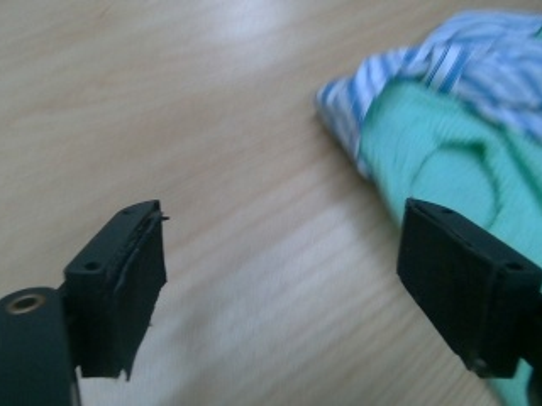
Input: How far does the camera sit from the point at column 80, row 347? Answer in a sentence.
Output: I'd estimate 6.7 cm.
Input: distance from the garment at column 476, row 170 to the point at column 219, row 173? Answer in a sentence.
Output: My estimate is 11.2 cm.
